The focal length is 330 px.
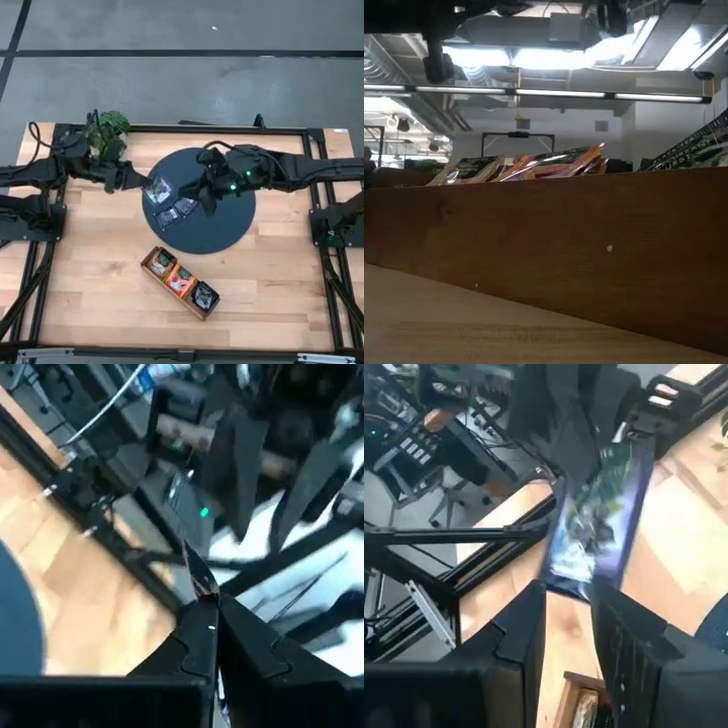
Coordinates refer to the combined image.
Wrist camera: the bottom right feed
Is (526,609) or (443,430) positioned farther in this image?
(443,430)

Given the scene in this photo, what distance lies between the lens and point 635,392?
0.706 ft

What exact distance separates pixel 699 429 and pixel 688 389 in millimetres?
352

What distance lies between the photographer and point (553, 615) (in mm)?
512

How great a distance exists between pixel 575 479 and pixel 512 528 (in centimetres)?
45.1

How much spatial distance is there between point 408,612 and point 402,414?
1443mm

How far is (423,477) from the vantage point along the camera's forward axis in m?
2.092

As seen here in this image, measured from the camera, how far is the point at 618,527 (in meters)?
0.136

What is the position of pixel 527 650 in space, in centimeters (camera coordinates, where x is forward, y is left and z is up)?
(6.4, 0.4, -2.0)

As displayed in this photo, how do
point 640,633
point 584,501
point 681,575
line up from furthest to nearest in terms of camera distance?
point 681,575, point 584,501, point 640,633

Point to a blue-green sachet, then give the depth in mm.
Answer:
(597, 516), 144 mm

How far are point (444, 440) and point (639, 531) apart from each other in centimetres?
158.9

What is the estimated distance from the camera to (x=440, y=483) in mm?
2136

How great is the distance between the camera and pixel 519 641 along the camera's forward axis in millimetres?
68

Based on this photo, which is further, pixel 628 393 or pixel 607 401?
pixel 628 393

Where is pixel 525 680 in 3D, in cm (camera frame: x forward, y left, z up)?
(6.8, 0.4, -2.8)

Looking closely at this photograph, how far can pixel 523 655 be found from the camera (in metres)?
0.061

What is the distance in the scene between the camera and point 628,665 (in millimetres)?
77
